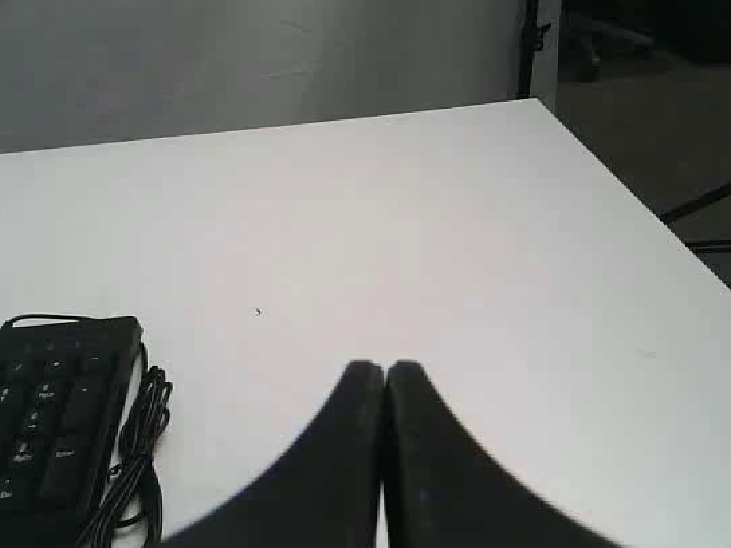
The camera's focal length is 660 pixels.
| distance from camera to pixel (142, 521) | 11 inches |
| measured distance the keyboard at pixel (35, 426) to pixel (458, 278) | 10 inches |
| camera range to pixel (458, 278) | 16 inches |
